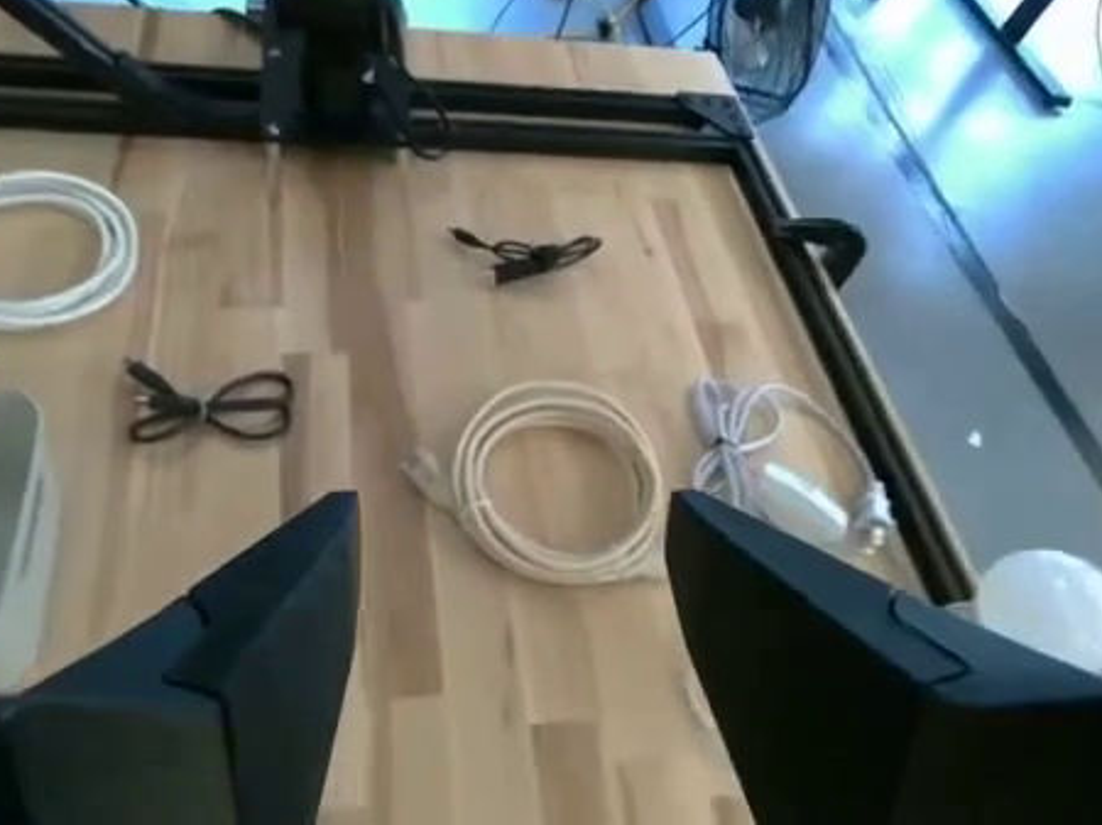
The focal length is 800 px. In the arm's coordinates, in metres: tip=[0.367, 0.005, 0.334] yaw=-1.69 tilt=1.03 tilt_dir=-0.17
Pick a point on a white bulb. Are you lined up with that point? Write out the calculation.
White bulb: at (1049, 603)
Going straight down, the gripper lands: below the image
Gap right in the image ≈ 0.281 m
Gap up in the image ≈ 0.092 m
Image right, in the arm's axes = (cos(yaw), sin(yaw)) = (cos(-1.69), sin(-1.69)) = (-0.119, -0.993)
Image up, in the arm's axes = (-sin(yaw), cos(yaw)) = (0.993, -0.119)
Move = gap right * image right + gap up * image up = 0.281 * (-0.119, -0.993) + 0.092 * (0.993, -0.119) = (0.058, -0.290) m
Target = tip + move = (0.367, 0.005) + (0.058, -0.290) = (0.425, -0.285) m
Distance to move = sqrt(0.058^2 + (-0.290)^2) = 0.296 m
Lined up (within 0.02 m)? 0.296 >= 0.02, so no
